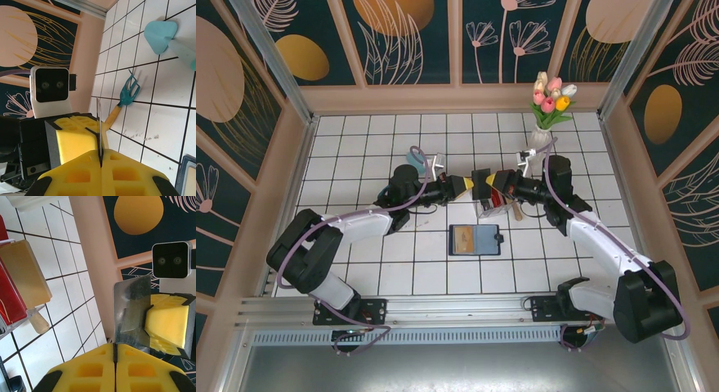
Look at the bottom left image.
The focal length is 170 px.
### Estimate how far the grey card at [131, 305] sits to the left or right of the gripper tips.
0.010 m to the right

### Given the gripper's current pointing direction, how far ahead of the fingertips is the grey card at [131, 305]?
Approx. 0.027 m

